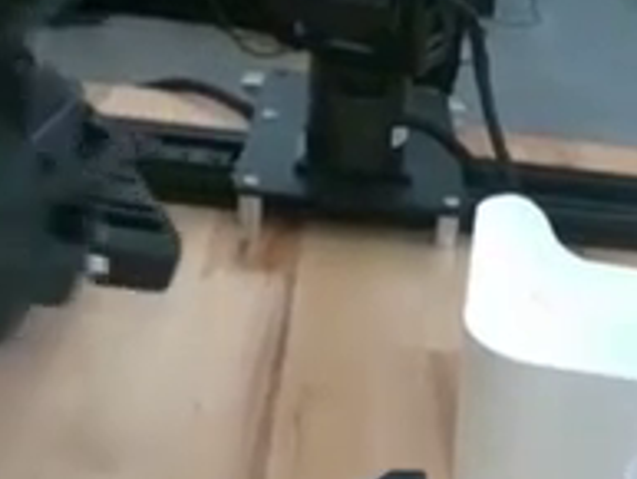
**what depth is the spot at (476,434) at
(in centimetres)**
approximately 36cm

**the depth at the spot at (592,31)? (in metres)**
approximately 4.02m

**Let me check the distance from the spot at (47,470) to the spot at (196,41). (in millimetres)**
approximately 544mm

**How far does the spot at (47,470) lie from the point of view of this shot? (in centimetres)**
approximately 40cm

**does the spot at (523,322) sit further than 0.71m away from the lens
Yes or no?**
no

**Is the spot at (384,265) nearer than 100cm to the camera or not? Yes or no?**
yes

